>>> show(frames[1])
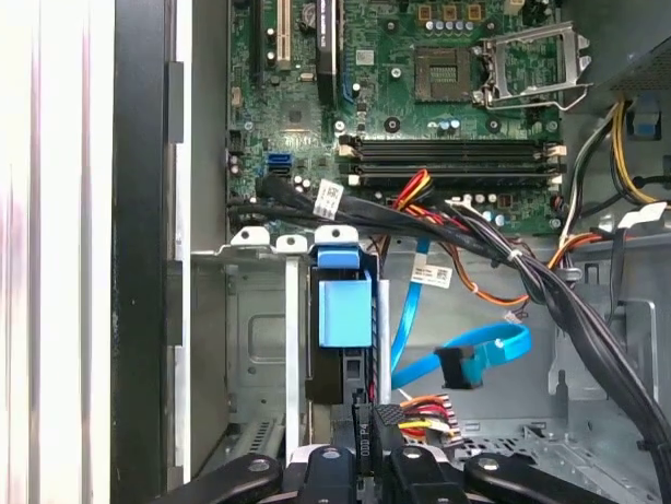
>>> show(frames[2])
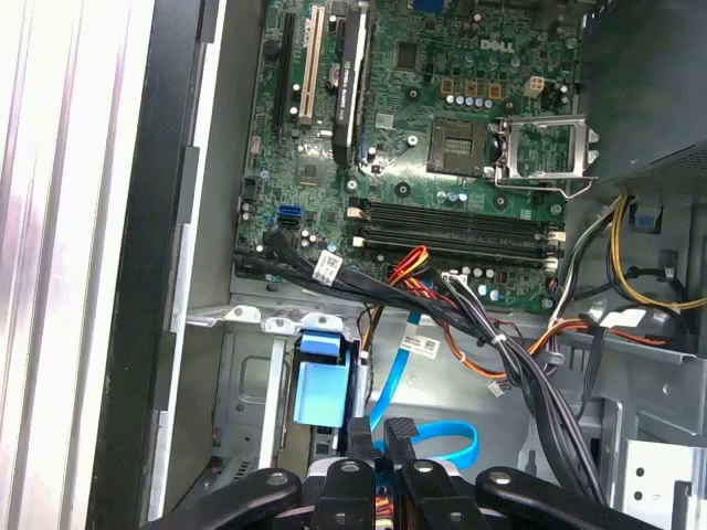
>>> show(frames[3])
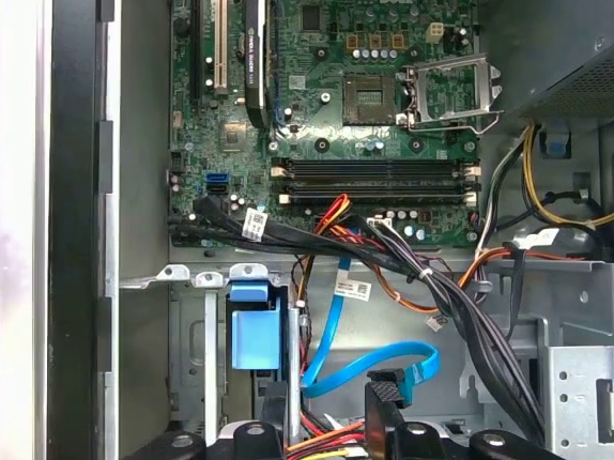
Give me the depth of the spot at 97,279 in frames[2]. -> I'd say 34.6 centimeters.
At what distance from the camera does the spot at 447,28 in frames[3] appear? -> Estimated at 34.5 centimeters.
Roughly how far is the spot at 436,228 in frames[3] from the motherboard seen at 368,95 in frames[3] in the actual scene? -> roughly 11.9 centimeters
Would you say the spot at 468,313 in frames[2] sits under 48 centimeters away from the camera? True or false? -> true
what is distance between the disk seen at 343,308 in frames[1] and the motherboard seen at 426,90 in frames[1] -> About 21.4 centimeters, straight-line.
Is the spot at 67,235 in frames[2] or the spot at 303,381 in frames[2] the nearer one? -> The spot at 303,381 in frames[2], I think.
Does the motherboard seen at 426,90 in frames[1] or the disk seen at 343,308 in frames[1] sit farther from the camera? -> The motherboard, it's more distant.
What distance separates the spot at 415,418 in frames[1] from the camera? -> The camera is 17.7 centimeters from the spot at 415,418 in frames[1].
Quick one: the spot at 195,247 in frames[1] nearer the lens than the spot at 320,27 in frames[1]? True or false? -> true
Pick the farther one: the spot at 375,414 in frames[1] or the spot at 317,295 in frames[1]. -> The spot at 317,295 in frames[1], it's more distant.
